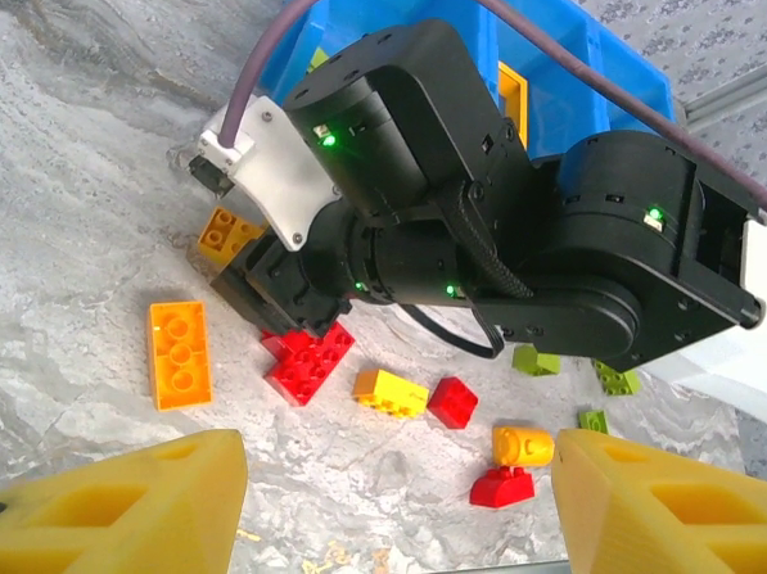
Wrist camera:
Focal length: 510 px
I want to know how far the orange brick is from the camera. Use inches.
12.1 in
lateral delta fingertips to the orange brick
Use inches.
Left 5.2 in
